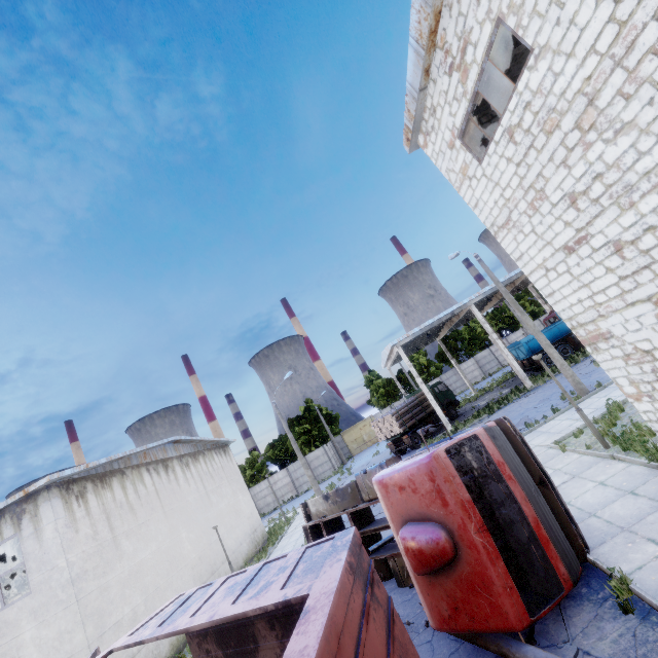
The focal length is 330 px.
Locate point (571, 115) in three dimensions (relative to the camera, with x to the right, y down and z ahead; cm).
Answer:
(434, -383, 590)

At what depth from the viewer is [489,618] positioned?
17.3 feet

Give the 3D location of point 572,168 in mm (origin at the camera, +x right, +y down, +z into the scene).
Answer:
(4732, -3131, 6402)

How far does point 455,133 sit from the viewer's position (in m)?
8.86

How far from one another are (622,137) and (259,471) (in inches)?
1868

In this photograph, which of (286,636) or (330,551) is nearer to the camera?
(330,551)

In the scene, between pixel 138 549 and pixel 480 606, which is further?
pixel 138 549

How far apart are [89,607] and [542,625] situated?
13.8m

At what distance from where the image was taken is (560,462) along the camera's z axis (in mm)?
10883

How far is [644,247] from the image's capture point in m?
5.95

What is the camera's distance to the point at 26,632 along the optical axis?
1087 cm

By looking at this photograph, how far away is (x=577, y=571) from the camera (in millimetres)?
5867

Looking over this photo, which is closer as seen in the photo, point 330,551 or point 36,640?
point 330,551

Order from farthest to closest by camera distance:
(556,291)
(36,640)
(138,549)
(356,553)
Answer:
(138,549), (36,640), (556,291), (356,553)

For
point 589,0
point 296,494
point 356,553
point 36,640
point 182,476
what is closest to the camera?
point 356,553

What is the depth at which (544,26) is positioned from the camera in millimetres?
5539

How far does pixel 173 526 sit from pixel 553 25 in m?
22.2

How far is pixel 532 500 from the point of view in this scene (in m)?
6.21

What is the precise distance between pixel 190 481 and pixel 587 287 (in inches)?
858

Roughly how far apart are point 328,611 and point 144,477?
17.5 meters

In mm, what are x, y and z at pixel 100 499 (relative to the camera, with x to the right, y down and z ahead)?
(-9588, 7132, 13789)

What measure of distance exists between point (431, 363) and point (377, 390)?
35.0 feet

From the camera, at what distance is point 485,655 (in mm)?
5664
